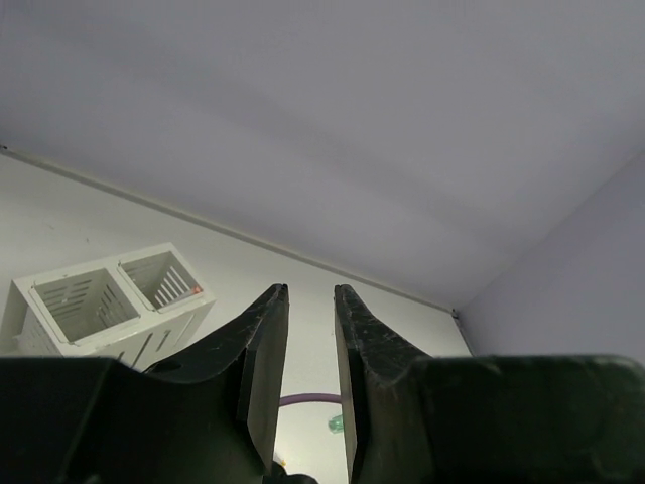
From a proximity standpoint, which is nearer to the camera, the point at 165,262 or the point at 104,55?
the point at 165,262

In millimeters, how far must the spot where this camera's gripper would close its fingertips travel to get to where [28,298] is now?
363

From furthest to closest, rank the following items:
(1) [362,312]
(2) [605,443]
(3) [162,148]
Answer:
(3) [162,148]
(1) [362,312]
(2) [605,443]

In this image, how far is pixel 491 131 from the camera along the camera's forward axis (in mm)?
817

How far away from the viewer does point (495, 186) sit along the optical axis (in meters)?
0.913

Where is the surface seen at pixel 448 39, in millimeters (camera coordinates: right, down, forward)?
(217, -364, 685)

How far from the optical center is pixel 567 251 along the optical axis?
0.978 meters

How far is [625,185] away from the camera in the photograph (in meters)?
0.908

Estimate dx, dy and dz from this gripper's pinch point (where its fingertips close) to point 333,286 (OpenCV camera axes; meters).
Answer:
(0.024, 0.073, 0.757)

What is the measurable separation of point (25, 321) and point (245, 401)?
1.478 feet

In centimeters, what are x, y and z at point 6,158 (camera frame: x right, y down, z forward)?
(-52.8, -14.7, 64.5)

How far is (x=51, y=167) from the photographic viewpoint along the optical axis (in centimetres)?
70.6

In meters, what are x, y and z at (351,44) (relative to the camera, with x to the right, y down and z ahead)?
(0.044, -0.345, 0.666)

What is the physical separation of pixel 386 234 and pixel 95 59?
67.0 centimetres

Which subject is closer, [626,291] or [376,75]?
[376,75]

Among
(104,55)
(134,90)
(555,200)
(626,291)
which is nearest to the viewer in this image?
(104,55)

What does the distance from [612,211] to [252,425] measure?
1.085 meters

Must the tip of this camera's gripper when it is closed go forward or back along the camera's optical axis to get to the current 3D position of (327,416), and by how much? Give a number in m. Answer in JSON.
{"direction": "forward", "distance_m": 0.485}

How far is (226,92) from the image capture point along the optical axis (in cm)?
68.4

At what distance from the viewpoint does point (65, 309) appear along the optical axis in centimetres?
44.9

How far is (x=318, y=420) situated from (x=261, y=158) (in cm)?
48.9

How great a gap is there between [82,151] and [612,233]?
44.46 inches

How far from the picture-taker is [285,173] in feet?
2.649

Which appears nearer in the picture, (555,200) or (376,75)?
(376,75)

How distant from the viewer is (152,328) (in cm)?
43.7

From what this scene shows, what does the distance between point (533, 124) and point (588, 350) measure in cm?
50.9

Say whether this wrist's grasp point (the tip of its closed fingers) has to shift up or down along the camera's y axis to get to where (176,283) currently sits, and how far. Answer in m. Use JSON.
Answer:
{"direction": "down", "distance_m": 0.032}
